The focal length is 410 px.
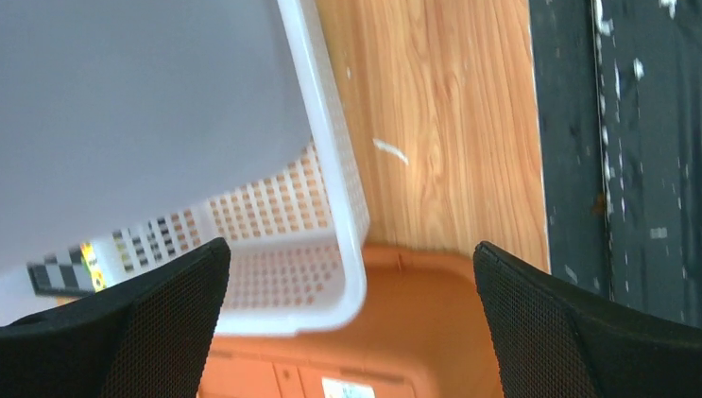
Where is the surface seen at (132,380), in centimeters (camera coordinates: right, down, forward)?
(-4.5, 3.8, 8.5)

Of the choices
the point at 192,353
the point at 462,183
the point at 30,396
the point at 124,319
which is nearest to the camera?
the point at 30,396

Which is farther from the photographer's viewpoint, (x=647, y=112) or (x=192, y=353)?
(x=647, y=112)

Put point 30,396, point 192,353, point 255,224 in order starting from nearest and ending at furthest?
point 30,396, point 192,353, point 255,224

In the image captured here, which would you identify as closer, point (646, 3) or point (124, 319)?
point (124, 319)

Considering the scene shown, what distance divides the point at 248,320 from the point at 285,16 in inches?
8.16

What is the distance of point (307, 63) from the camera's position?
227mm

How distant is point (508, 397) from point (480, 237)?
0.21m

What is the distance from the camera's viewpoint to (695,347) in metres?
0.05

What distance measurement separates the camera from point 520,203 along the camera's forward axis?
11.62 inches

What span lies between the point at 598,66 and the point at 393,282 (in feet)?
0.69

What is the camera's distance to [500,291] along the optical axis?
0.12 metres

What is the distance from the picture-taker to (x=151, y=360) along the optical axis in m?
0.09

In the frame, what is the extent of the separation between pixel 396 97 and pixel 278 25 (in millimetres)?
108

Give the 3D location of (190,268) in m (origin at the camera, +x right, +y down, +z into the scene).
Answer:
(-0.044, 0.019, 0.113)

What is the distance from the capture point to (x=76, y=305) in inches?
3.37

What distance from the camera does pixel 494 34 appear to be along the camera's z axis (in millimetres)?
277

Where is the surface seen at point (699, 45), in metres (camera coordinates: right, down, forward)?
(0.200, -0.088, 0.230)

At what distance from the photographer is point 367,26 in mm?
315

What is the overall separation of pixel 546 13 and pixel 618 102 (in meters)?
0.07

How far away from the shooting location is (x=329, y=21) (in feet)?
1.08

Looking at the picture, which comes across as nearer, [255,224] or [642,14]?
[642,14]

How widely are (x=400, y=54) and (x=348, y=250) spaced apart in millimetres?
159
